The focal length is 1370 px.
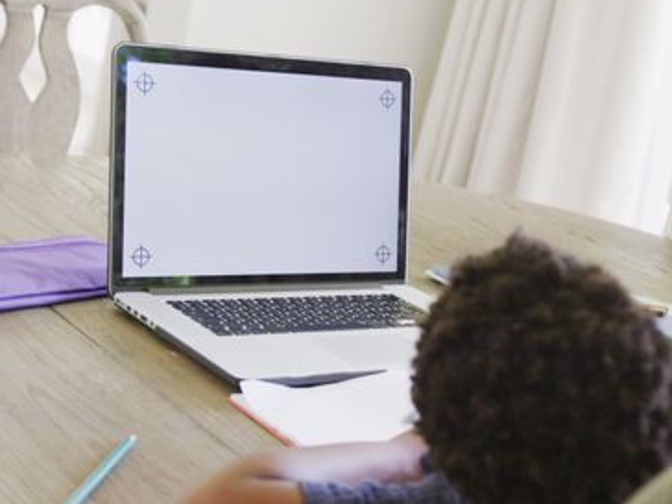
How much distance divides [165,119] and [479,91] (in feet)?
7.76

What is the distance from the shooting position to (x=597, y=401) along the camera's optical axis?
0.55m

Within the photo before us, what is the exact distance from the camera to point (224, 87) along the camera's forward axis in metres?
1.34

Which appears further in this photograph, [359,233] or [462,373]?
[359,233]

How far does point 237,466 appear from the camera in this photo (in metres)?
0.74

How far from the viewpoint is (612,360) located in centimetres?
55

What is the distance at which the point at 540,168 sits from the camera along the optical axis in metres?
3.43

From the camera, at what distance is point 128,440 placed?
0.96 meters

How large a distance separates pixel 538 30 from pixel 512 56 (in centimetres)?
9

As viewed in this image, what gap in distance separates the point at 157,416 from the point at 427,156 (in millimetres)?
2750

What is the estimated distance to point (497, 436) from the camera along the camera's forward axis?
0.56 m

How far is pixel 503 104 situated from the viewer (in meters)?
3.51

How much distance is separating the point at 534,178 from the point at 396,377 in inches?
92.9

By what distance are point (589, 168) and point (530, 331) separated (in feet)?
9.42

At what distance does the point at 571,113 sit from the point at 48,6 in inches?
65.8

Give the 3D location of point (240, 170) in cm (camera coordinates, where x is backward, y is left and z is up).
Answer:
(-134, 9, 8)

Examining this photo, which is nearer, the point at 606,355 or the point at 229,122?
the point at 606,355

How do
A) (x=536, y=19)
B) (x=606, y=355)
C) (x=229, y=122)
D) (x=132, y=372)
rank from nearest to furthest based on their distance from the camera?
(x=606, y=355)
(x=132, y=372)
(x=229, y=122)
(x=536, y=19)

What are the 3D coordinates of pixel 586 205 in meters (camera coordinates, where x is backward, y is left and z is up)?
(-3.36, -0.62, 0.11)

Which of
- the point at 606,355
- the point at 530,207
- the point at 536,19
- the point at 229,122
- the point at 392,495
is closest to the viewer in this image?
the point at 606,355

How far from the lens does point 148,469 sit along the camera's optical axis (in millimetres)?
930

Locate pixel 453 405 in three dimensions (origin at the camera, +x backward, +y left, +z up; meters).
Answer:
(-0.58, -0.05, -0.06)

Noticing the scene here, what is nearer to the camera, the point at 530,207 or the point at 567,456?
the point at 567,456
